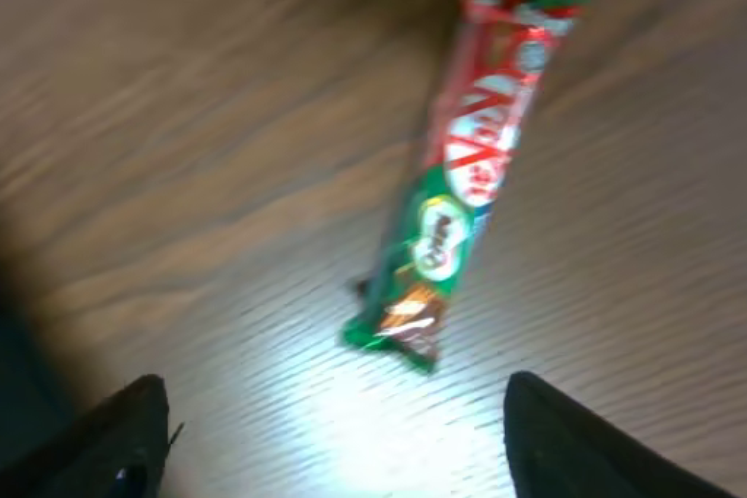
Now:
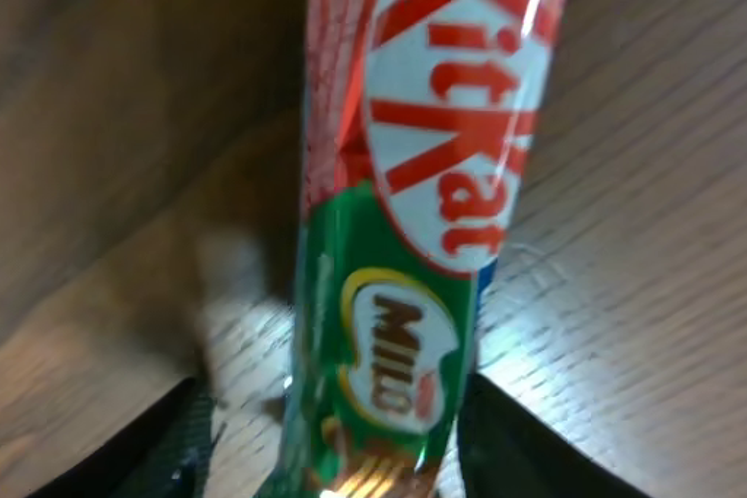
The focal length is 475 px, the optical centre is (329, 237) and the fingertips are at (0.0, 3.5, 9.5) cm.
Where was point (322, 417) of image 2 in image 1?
[395, 268]
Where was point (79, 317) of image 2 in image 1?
[289, 214]
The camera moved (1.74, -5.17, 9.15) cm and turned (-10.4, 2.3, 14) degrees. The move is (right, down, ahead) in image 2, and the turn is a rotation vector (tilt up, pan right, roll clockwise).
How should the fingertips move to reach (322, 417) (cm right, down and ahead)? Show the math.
In image 1: (395, 268)
Lens distortion: small
Without the rotation = (395, 268) rotated by (10.4, -2.3, -14) degrees = (371, 168)
Shift in y = 168 - 417 = -249 px
Pixels from centre = 168 - 237 = -69 px
Depth = (focal length · move down - pixels from centre · move ahead) / shift = (475 · (-5.17) - (-69) · 9.15) / (-249) = (-2455.75 - (-631.35)) / (-249) = -1824.4 / (-249) = 7.3 cm
Right of the camera = (x - centre x) · depth / focal length = (322 - 329) · 7.3 / 475 = -0.1 cm
Down from the camera = (y - centre y) · depth / focal length = (417 - 237) · 7.3 / 475 = 2.8 cm
From the fingertips = (right, down, depth) - fingertips = (-0.1, 2.8, 7.3) - (0.0, 3.5, 9.5) = (-0.1, -0.7, -2.2) cm
Between the fingers? maybe
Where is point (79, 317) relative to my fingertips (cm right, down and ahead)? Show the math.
In image 1: (289, 214)
Lens distortion: small
Without the rotation = (289, 214) rotated by (10.4, -2.3, -14) degrees = (253, 140)
Shift in y = 140 - 317 = -177 px
Pixels from centre = 140 - 237 = -97 px
Depth = (focal length · move down - pixels from centre · move ahead) / shift = (475 · (-5.17) - (-97) · 9.15) / (-177) = (-2455.75 - (-887.55)) / (-177) = -1568.2 / (-177) = 8.9 cm
Right of the camera = (x - centre x) · depth / focal length = (79 - 329) · 8.9 / 475 = -4.7 cm
Down from the camera = (y - centre y) · depth / focal length = (317 - 237) · 8.9 / 475 = 1.5 cm
From the fingertips = (right, down, depth) - fingertips = (-4.7, 1.5, 8.9) - (0.0, 3.5, 9.5) = (-4.7, -2.0, -0.6) cm
Between the fingers? no
